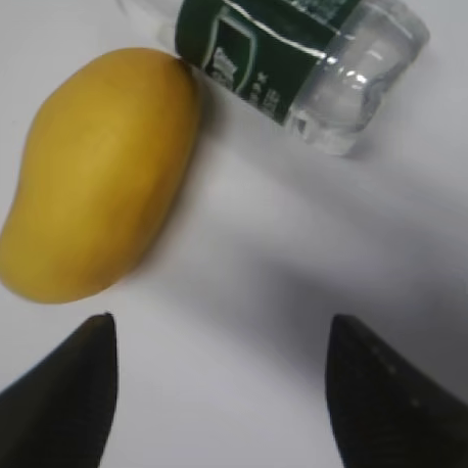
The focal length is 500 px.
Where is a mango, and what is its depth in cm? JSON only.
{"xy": [111, 137], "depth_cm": 18.9}
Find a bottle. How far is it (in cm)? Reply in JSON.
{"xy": [314, 56], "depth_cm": 17.0}
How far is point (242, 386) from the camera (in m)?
0.239
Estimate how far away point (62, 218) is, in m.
0.196
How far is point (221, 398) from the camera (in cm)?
24.1
